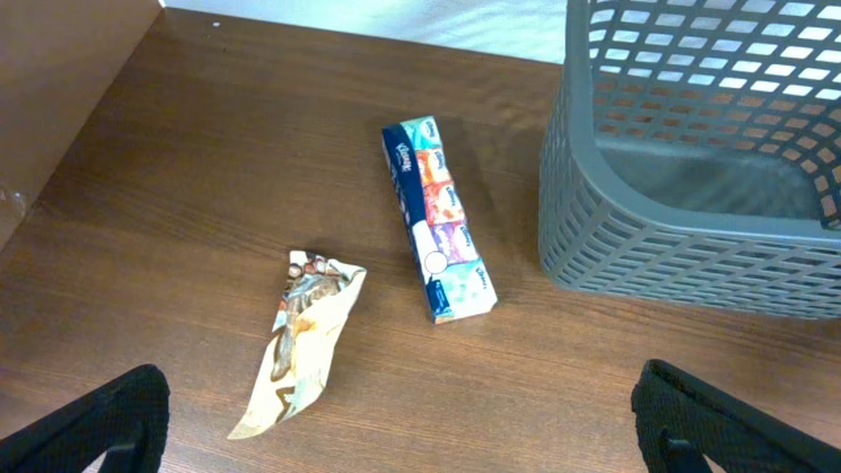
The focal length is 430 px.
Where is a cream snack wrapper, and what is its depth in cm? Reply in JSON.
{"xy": [322, 281], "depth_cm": 48.1}
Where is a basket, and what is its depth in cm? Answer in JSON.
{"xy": [690, 188], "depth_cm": 57.0}
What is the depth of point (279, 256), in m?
0.550
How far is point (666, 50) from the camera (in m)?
0.468
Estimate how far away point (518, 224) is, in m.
0.574
